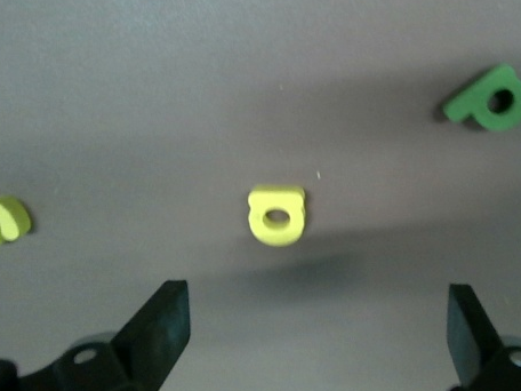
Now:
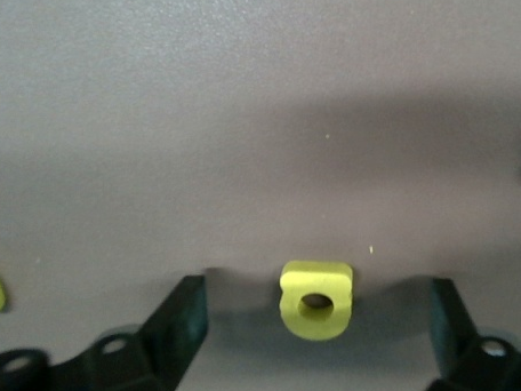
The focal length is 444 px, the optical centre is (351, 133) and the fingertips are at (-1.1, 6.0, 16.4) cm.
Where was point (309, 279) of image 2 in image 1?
[270, 198]
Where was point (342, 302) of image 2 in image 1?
[296, 215]
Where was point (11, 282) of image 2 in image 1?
[36, 209]
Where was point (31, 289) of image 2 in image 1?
[52, 214]
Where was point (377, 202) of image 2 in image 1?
[322, 138]
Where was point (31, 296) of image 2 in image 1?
[52, 220]
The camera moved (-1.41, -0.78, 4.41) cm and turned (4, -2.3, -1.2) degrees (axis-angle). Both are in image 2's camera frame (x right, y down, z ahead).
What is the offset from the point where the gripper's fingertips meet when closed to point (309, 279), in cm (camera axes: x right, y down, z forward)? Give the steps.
Match in image 1: (270, 198)
Lens distortion: small
With the camera's turn undone = (270, 198) rotated by (-4, 2.3, 1.2) degrees = (286, 228)
Disparity in y = 228 − 279 = -51 px
Pixels from centre = 228 − 133 = 95 px
Depth = (focal length × move down − pixels from centre × move ahead) ÷ disparity = (444 × (-0.78) − 95 × 4.41) ÷ (-51) = (-346.32 − 418.95) ÷ (-51) = -765.27 ÷ (-51) = 15.0 cm
Right of the camera = (x − centre x) × depth ÷ focal length = (309 − 351) × 15.0 ÷ 444 = -1.4 cm
Down from the camera = (y − centre y) × depth ÷ focal length = (279 − 133) × 15.0 ÷ 444 = 4.9 cm
Offset = (right, down, depth) − fingertips = (-1.4, 4.9, 15.0) − (-1.1, 6.0, 16.4) = (-0.3, -1.1, -1.4) cm
Is that point where the fingertips would close? maybe
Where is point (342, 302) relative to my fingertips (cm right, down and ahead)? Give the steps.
Match in image 1: (296, 215)
Lens distortion: small
With the camera's turn undone = (296, 215) rotated by (-4, 2.3, 1.2) degrees = (311, 246)
Disparity in y = 246 − 302 = -56 px
Pixels from centre = 246 − 133 = 113 px
Depth = (focal length × move down − pixels from centre × move ahead) ÷ disparity = (444 × (-0.78) − 113 × 4.41) ÷ (-56) = (-346.32 − 498.33) ÷ (-56) = -844.65 ÷ (-56) = 15.1 cm
Right of the camera = (x − centre x) × depth ÷ focal length = (342 − 351) × 15.1 ÷ 444 = -0.3 cm
Down from the camera = (y − centre y) × depth ÷ focal length = (302 − 133) × 15.1 ÷ 444 = 5.7 cm
Offset = (right, down, depth) − fingertips = (-0.3, 5.7, 15.1) − (-1.1, 6.0, 16.4) = (0.8, -0.3, -1.3) cm
Is that point where the fingertips would close? yes
